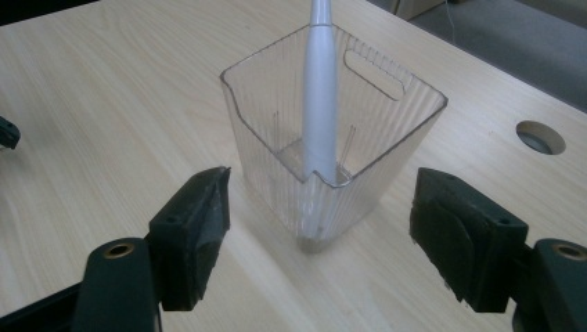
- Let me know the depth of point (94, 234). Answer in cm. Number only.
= 23.3
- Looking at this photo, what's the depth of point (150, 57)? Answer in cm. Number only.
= 36.8
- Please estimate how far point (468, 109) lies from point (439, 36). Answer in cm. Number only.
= 155.8
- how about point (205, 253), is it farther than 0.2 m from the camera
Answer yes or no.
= no
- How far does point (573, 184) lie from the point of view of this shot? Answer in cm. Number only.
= 28.8
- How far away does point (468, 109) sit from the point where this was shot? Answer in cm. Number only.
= 34.4
